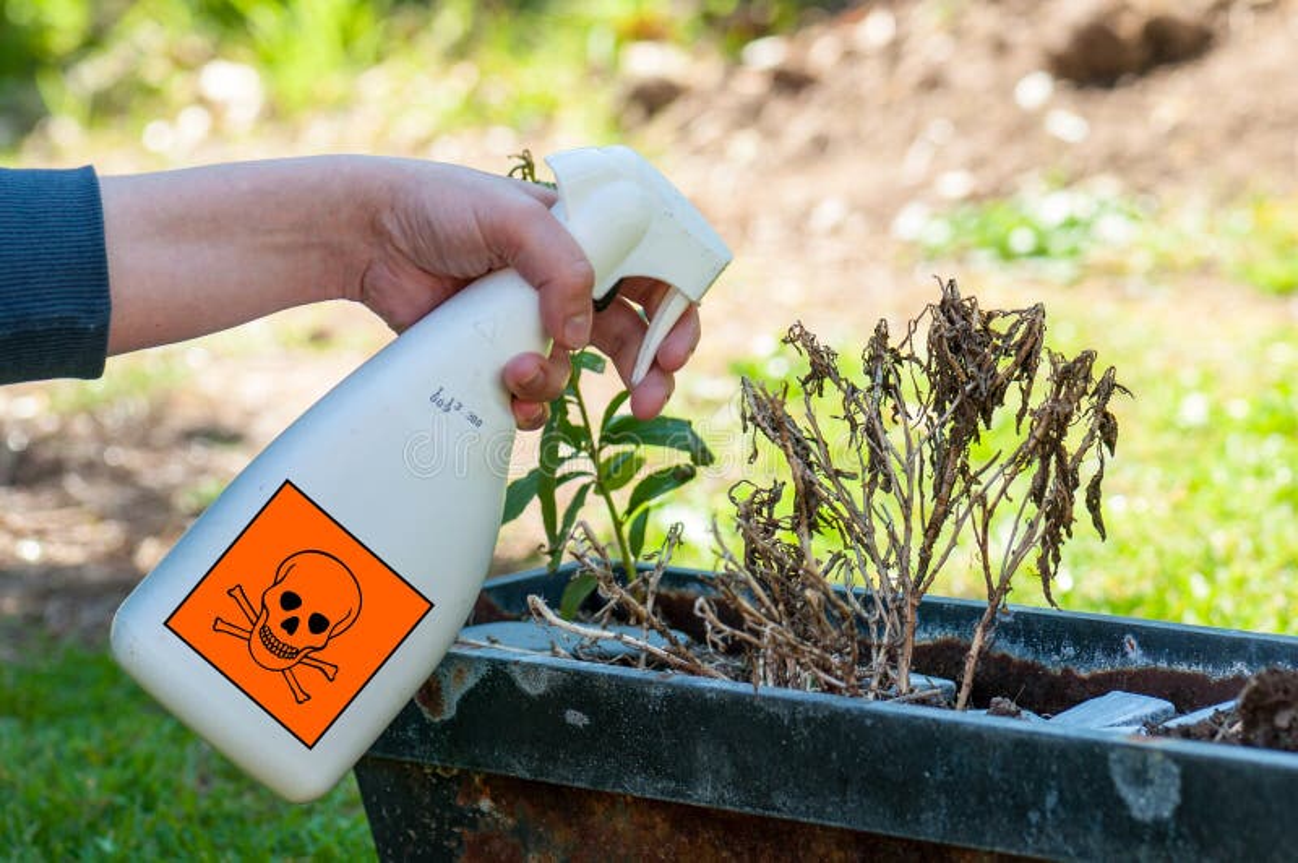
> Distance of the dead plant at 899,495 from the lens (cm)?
Depth: 78.4 cm.
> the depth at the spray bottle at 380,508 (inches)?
I'd estimate 29.9 in.
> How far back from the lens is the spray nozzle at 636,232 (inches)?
It's roughly 31.9 in from the lens.
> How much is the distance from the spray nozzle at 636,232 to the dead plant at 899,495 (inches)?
Straight line: 5.3 in.
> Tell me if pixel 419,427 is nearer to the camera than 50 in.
Yes
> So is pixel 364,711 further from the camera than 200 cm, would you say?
No
